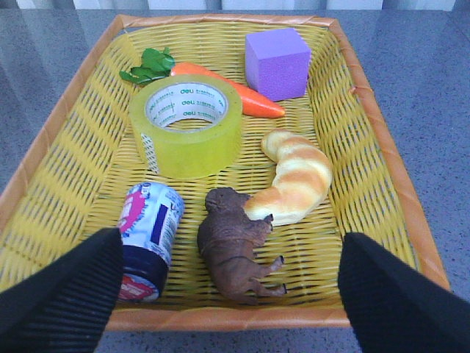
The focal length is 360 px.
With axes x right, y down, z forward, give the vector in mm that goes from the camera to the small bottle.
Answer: -58, 29, 268
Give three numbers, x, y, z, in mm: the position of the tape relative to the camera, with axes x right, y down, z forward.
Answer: -53, -59, 409
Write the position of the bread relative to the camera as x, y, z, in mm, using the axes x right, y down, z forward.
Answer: 58, 10, 299
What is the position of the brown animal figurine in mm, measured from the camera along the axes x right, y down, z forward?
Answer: -3, 50, 272
